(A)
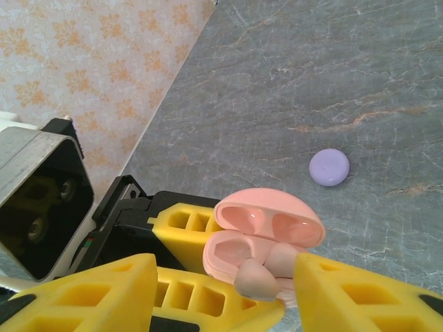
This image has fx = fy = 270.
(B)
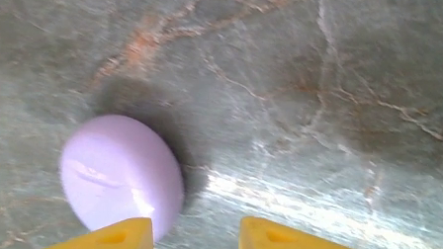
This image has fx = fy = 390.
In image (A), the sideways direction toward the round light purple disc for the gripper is right.
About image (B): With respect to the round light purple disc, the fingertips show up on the right side of the frame.
